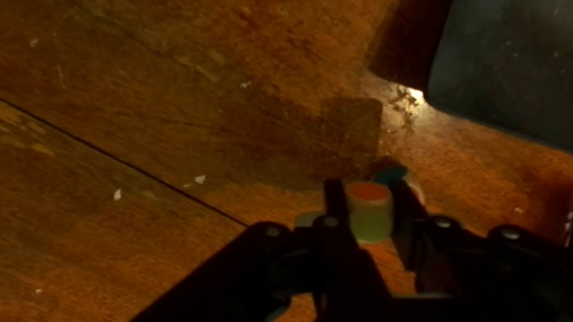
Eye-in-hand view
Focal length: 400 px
<question>Which one's further back, point 561,210 or point 338,217?
(a) point 338,217 (b) point 561,210</question>
<answer>(b) point 561,210</answer>
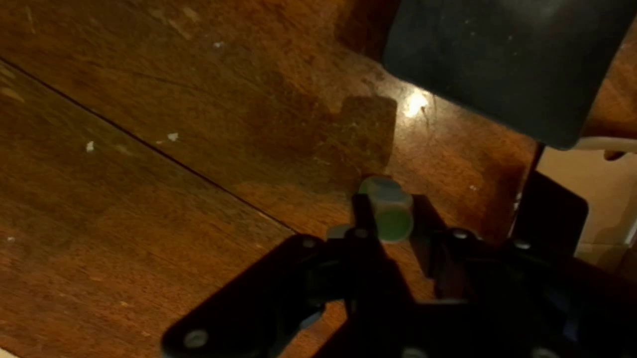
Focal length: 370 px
<question>Which one's further back, point 452,15 or point 107,177?
(a) point 107,177 (b) point 452,15</question>
<answer>(a) point 107,177</answer>
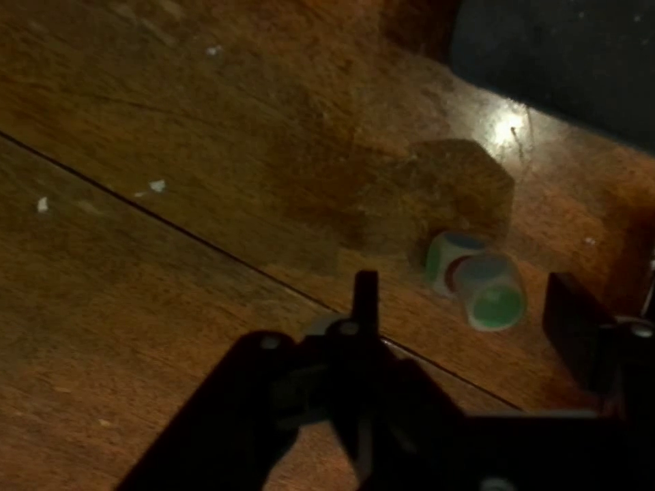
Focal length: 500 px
<question>Which one's further back, point 21,48 or point 552,384?
(a) point 21,48 (b) point 552,384</question>
<answer>(b) point 552,384</answer>
